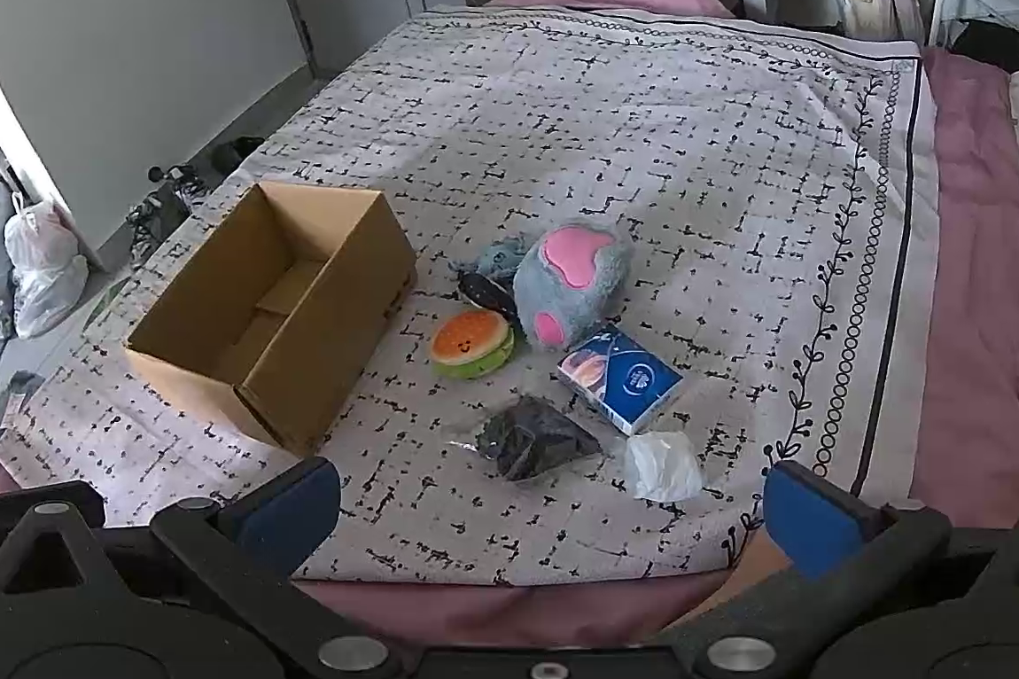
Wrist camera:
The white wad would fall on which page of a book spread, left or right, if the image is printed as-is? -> right
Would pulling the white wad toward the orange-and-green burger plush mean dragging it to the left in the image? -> yes
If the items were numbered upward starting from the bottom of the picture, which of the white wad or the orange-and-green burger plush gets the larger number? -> the orange-and-green burger plush
